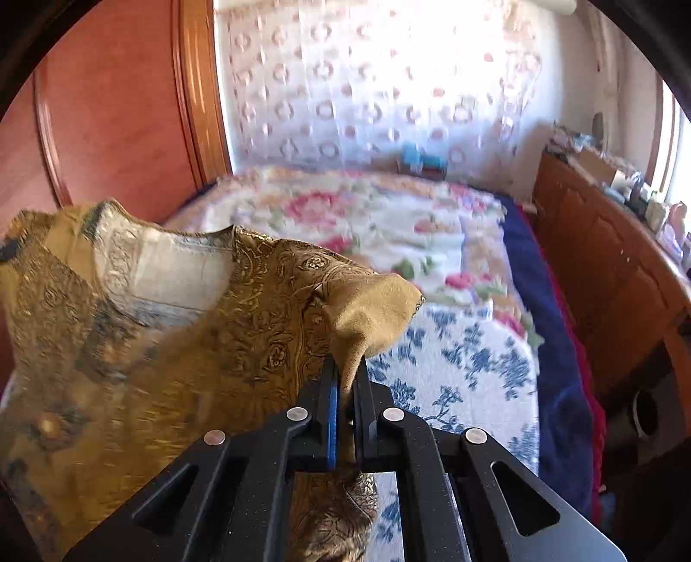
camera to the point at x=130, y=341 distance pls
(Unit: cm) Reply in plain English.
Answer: It's roughly 20.0 cm from the lens.
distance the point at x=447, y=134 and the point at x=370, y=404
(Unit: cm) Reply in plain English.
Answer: The distance is about 181.7 cm.
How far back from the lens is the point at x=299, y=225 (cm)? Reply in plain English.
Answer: Depth: 84.0 cm.
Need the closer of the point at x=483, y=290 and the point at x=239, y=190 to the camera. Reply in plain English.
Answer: The point at x=483, y=290 is closer to the camera.
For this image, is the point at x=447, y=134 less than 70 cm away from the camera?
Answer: no
